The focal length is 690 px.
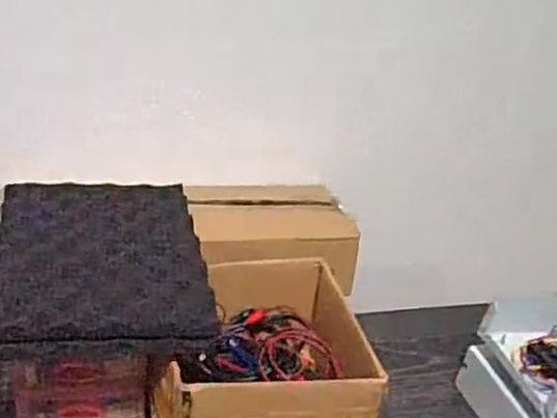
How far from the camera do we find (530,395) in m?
0.712

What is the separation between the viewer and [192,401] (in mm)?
578

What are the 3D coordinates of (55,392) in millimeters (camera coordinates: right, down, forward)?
(-222, 182, 651)

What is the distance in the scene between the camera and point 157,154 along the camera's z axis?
1496mm

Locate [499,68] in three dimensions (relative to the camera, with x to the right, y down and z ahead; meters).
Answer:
(0.443, -0.279, 1.522)

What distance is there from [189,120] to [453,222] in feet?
2.039

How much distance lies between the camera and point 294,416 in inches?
24.04

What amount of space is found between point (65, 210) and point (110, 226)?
0.066 m

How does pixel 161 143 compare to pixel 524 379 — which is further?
pixel 161 143

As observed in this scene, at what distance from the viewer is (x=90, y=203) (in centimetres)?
74.0

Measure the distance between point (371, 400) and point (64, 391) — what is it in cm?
29.7

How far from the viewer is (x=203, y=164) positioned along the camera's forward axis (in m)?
1.577

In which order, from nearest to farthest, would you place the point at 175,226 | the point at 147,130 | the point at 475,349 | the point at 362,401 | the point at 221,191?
1. the point at 362,401
2. the point at 175,226
3. the point at 475,349
4. the point at 221,191
5. the point at 147,130

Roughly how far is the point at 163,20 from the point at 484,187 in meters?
0.773

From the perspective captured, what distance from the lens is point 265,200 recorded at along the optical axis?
1179mm

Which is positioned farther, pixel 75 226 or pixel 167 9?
pixel 167 9

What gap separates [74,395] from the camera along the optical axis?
2.137 feet

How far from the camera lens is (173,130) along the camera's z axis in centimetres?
151.0

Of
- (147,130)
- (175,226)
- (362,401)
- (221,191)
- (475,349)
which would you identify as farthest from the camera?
(147,130)

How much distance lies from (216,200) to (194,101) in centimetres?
42.1

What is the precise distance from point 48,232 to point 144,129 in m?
0.802

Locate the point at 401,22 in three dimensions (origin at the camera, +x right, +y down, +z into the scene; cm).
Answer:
(25.5, -39.2, 157.9)

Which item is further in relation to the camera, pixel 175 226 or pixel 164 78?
pixel 164 78
